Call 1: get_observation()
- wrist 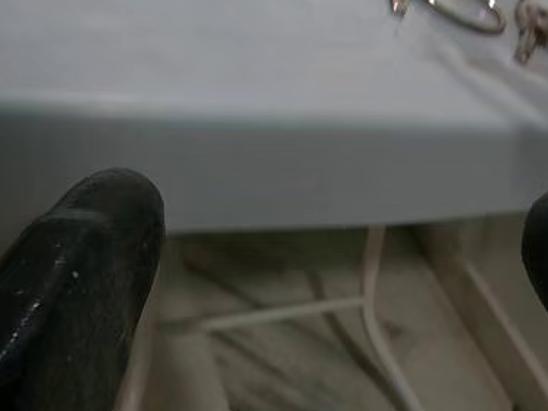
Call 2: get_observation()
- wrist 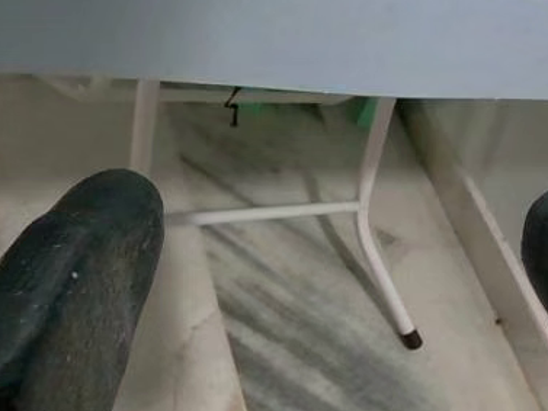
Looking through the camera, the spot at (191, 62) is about 12.4 cm away.
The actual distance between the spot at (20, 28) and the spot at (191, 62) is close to 3.4 cm.
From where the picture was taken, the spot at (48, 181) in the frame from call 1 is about 12.7 cm away.
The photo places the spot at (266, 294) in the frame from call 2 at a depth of 91.8 cm.
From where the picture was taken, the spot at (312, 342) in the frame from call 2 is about 90.4 cm away.
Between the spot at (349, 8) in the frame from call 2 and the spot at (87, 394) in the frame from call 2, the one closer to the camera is the spot at (87, 394) in the frame from call 2.
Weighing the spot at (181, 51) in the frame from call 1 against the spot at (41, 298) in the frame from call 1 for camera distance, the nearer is the spot at (41, 298) in the frame from call 1.
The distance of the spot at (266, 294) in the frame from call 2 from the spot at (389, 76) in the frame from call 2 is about 79.1 cm.
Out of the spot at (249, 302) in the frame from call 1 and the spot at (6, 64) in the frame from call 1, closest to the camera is the spot at (6, 64) in the frame from call 1.
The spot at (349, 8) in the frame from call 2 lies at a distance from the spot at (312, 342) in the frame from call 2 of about 81.8 cm.
